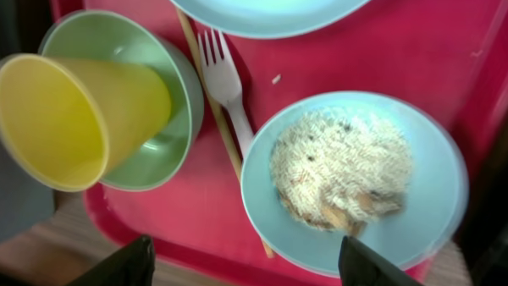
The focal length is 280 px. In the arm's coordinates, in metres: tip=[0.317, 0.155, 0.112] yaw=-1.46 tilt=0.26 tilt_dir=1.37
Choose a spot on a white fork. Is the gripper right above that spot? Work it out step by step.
White fork: pixel (221, 77)
Going straight down, the gripper lands at: (280, 156)
Gap right in the picture ≈ -0.047 m
Gap up in the picture ≈ 0.046 m
Picture right, in the arm's axes = (cos(yaw), sin(yaw)) = (cos(-1.46), sin(-1.46)) = (0.111, -0.994)
Picture up, in the arm's axes = (-sin(yaw), cos(yaw)) = (0.994, 0.111)
Move = gap right × picture right + gap up × picture up = -0.047 × (0.111, -0.994) + 0.046 × (0.994, 0.111) = (0.041, 0.052) m
New position = tip + move = (0.317, 0.155) + (0.041, 0.052) = (0.358, 0.207) m
Length of the move = √(0.041² + 0.052²) = 0.066 m
Lined up (within 0.02 m)? 0.066 ≥ 0.02, so no
